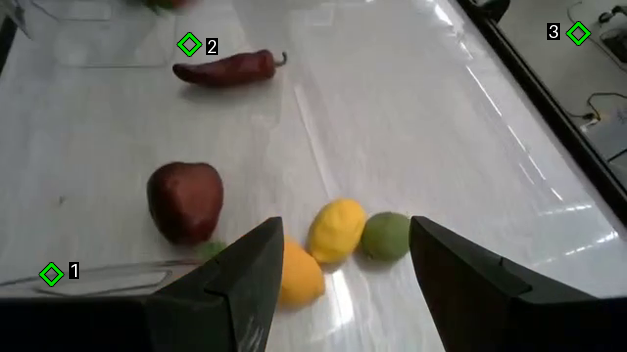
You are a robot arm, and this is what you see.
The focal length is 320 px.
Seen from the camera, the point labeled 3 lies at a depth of 258.6cm.
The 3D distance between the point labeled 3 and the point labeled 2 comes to 327.5cm.
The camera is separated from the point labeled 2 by 46.6cm.
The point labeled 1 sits 28.2cm from the camera.
